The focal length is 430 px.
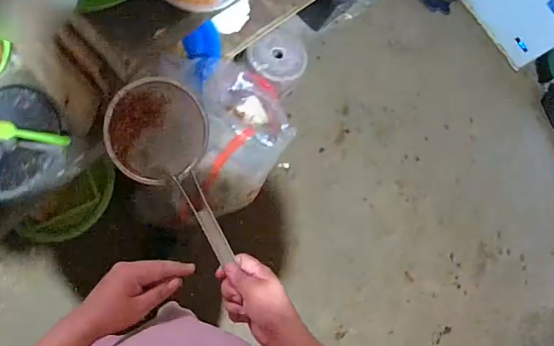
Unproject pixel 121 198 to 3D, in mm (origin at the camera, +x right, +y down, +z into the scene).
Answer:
(-558, 88, 1462)

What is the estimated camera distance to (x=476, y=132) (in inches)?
84.30

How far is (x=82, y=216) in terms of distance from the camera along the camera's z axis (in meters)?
1.21

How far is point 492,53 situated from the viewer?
227.6 centimetres

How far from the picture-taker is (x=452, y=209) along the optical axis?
198.2cm

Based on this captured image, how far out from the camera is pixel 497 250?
2028 mm

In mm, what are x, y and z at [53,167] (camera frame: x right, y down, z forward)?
(-476, -19, 822)

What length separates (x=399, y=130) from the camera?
1.95 m

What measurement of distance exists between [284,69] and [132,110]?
101.9cm

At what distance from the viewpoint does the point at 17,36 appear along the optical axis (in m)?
0.86

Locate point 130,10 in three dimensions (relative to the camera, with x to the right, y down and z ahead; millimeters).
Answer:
(-245, -296, 687)

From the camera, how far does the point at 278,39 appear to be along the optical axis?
1600 millimetres

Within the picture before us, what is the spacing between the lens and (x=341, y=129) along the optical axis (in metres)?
1.84
